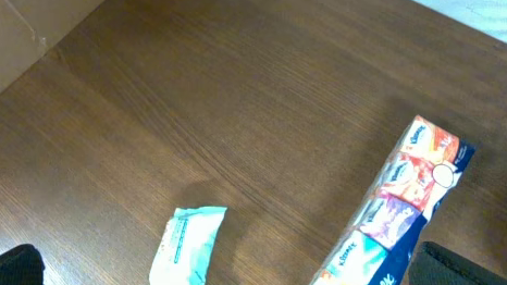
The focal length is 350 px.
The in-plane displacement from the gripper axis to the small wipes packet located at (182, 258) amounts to 63 millimetres left and 216 millimetres down.
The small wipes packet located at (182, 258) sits 314 millimetres from the gripper's fingertips.
